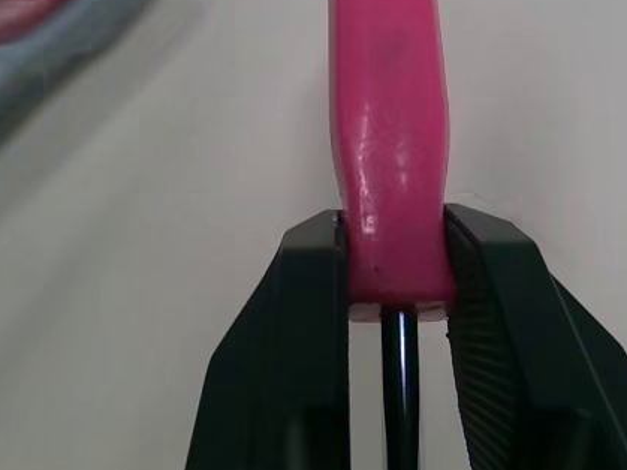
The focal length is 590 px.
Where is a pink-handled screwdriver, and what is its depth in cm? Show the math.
Pixel: (389, 141)
Edge pixels: (345, 205), (442, 201)
Size in pixels = √((442 - 345)² + (205 - 201)²) = 97 px
Physical size ≈ 1.5 cm
Distance = focal length × physical size / size in pixels = 590 × 1.5 / 97 = 9.1 cm
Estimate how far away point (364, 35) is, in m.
0.107
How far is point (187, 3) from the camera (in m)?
0.214
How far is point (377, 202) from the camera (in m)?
0.092
